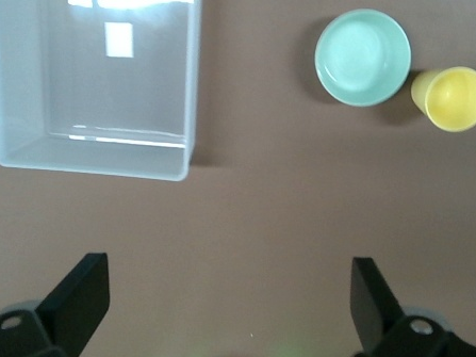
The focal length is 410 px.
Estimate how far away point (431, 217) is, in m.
0.610
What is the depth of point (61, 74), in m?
0.578
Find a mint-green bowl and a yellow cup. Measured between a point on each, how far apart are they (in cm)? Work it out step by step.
Mint-green bowl: pixel (362, 58), depth ≈ 56.3 cm
Yellow cup: pixel (453, 98), depth ≈ 52.9 cm
Gap in the image plane ≈ 12.2 cm
Depth gap = 56.3 - 52.9 = 3.4 cm
Total distance = √(gap in the image plane² + depth gap²) = √(12.2² + 3.4²) = 12.7 cm
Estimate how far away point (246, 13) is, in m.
0.554
